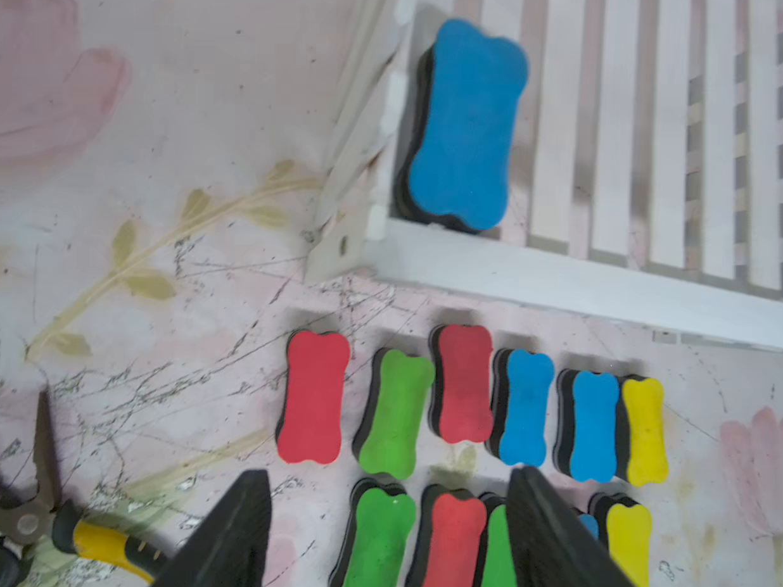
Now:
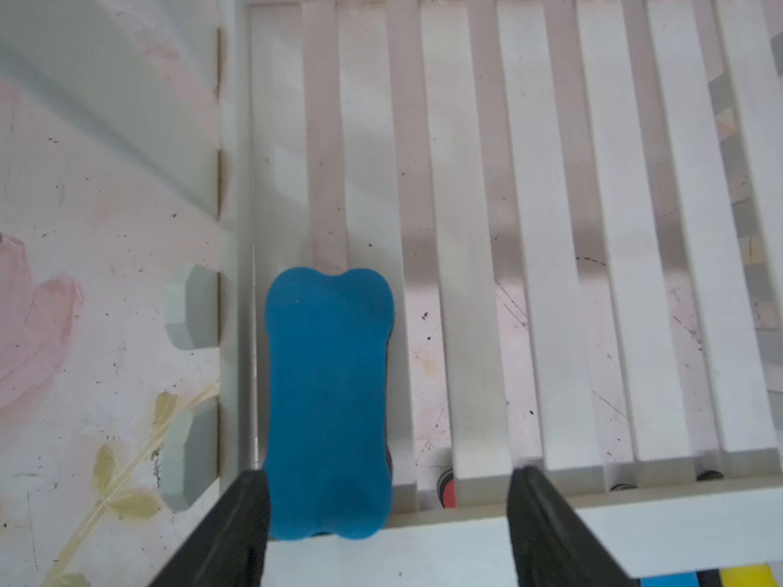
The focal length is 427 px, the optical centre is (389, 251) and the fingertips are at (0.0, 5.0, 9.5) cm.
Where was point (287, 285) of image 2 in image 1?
[454, 30]
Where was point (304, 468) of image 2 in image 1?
[449, 166]
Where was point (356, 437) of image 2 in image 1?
[488, 157]
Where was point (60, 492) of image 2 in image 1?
[73, 254]
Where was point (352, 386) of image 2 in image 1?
[491, 118]
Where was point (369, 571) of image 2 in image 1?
[472, 264]
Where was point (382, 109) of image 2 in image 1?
out of view
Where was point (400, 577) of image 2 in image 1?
[493, 275]
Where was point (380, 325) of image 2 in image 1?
[517, 82]
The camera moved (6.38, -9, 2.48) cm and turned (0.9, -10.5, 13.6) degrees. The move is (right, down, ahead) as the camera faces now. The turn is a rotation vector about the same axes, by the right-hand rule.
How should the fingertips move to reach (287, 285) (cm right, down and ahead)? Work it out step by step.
Match in image 1: (454, 30)
Lens distortion: small
Without the rotation = (454, 30) rotated by (-0.9, 10.5, -13.6) degrees = (480, 12)
Disparity in y = 12 - 285 = -273 px
Pixels from centre = 12 - 251 = -239 px
Depth = (focal length * move down - pixels from centre * move ahead) / disparity = (427 * (-9) - (-239) * 2.48) / (-273) = (-3843 - (-592.72)) / (-273) = -3250.28 / (-273) = 11.9 cm
Right of the camera = (x - centre x) * depth / focal length = (287 - 389) * 11.9 / 427 = -2.8 cm
Down from the camera = (y - centre y) * depth / focal length = (285 - 251) * 11.9 / 427 = 0.9 cm
Offset = (right, down, depth) - fingertips = (-2.8, 0.9, 11.9) - (0.0, 5.0, 9.5) = (-2.8, -4.1, 2.4) cm
Between the fingers? no
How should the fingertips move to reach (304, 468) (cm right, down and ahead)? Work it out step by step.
Match in image 1: (449, 166)
Lens distortion: small
Without the rotation = (449, 166) rotated by (-0.9, 10.5, -13.6) degrees = (509, 148)
Disparity in y = 148 - 468 = -320 px
Pixels from centre = 148 - 251 = -103 px
Depth = (focal length * move down - pixels from centre * move ahead) / disparity = (427 * (-9) - (-103) * 2.48) / (-320) = (-3843 - (-255.44)) / (-320) = -3587.56 / (-320) = 11.2 cm
Right of the camera: about -2.2 cm
Down from the camera: about 5.3 cm
Offset = (right, down, depth) - fingertips = (-2.2, 5.3, 11.2) - (0.0, 5.0, 9.5) = (-2.2, 0.3, 1.7) cm
Between the fingers? maybe
